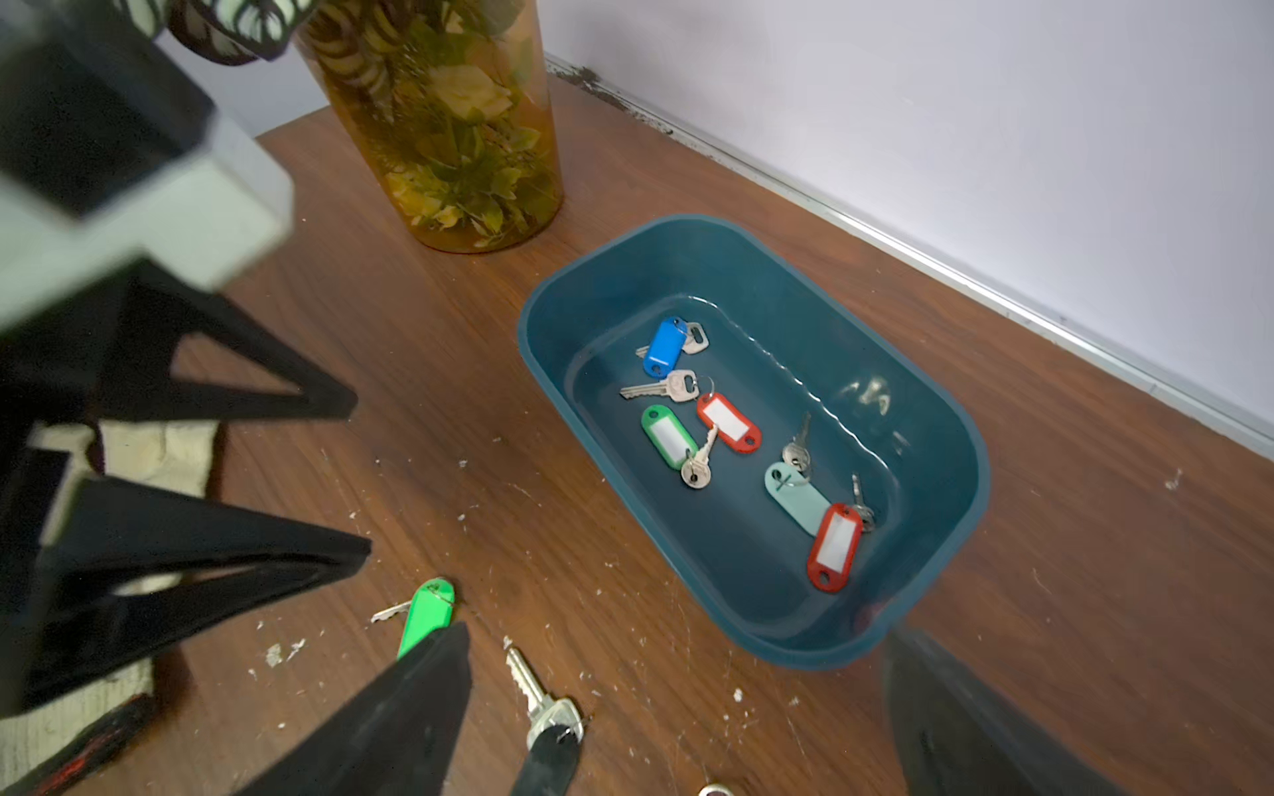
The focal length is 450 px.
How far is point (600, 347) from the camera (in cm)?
33.7
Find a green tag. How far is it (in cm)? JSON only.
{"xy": [435, 595], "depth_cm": 24.8}
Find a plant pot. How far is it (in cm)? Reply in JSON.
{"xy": [431, 75], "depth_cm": 29.0}
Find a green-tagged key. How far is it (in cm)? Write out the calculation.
Location: (674, 443)
Endpoints: (647, 408), (685, 459)
Size in pixels = sqrt((685 - 647)^2 + (459 - 408)^2) = 64 px
True size ≈ 4.4 cm
Depth = focal length * true size / size in pixels = 450 * 4.4 / 64 = 30.9 cm
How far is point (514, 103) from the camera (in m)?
0.331
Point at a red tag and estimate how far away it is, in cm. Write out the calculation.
Location: (833, 551)
Endpoints: (821, 589), (847, 504)
Size in pixels = sqrt((847 - 821)^2 + (589 - 504)^2) = 89 px
True size ≈ 4.9 cm
Depth = focal length * true size / size in pixels = 450 * 4.9 / 89 = 24.8 cm
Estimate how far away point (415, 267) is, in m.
0.400
